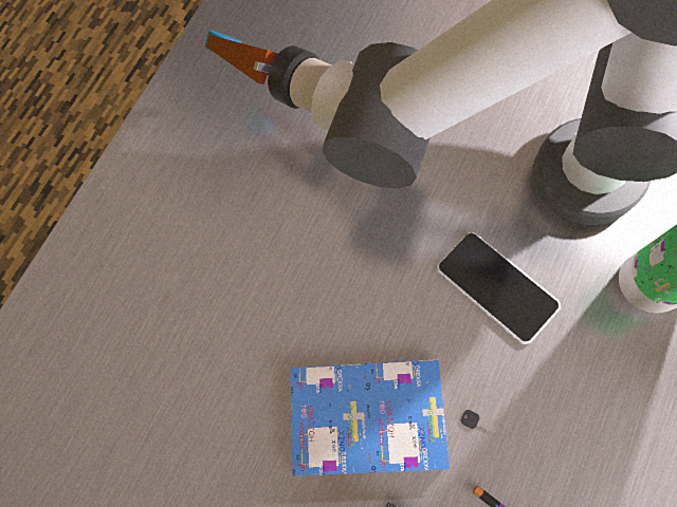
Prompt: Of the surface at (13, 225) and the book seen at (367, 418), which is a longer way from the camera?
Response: The surface at (13, 225)

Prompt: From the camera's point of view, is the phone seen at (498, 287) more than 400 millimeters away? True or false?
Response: True

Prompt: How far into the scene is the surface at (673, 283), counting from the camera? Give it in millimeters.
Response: 555 millimeters

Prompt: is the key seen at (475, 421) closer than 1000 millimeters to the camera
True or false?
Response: True

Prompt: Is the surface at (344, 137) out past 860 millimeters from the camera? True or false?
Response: False

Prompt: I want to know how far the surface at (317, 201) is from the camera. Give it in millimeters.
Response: 729 millimeters

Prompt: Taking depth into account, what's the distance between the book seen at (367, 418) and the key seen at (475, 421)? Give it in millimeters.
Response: 123 millimeters

